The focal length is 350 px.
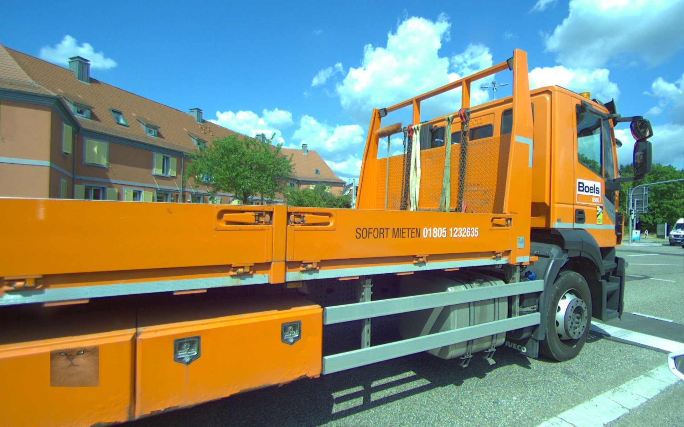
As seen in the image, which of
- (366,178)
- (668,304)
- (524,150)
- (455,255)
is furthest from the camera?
(668,304)

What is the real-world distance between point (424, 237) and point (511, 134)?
1405mm

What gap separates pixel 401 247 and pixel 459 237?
614mm

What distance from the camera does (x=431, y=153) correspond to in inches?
167

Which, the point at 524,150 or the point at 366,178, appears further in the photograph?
the point at 366,178

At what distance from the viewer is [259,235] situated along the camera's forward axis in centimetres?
180

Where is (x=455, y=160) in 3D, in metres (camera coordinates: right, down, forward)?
(1.24, -0.60, 3.91)

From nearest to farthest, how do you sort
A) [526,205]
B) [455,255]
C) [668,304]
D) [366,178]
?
[455,255], [526,205], [366,178], [668,304]

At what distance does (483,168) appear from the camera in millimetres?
3632

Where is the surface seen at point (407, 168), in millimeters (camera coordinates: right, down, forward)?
(809, -598, 4547)

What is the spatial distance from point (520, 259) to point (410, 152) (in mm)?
1883

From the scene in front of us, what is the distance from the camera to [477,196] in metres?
3.66

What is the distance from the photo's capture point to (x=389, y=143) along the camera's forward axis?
15.7 feet

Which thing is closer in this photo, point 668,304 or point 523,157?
point 523,157

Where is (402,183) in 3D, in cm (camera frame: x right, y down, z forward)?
(76, -41, 464)

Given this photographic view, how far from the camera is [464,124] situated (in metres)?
3.85

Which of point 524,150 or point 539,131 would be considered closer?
point 524,150

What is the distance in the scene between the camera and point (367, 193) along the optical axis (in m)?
5.27

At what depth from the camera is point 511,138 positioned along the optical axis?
3132mm

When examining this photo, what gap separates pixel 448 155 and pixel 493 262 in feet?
4.76

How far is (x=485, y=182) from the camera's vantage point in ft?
11.7

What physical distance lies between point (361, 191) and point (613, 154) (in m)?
3.22

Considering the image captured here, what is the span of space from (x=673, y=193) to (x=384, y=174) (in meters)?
85.0
